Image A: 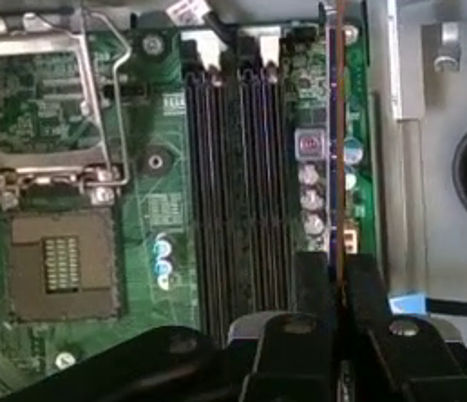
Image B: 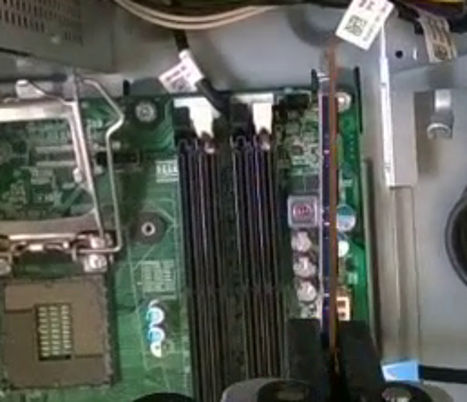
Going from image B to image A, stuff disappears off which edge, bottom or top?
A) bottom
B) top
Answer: B) top
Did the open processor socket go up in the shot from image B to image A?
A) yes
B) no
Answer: A) yes
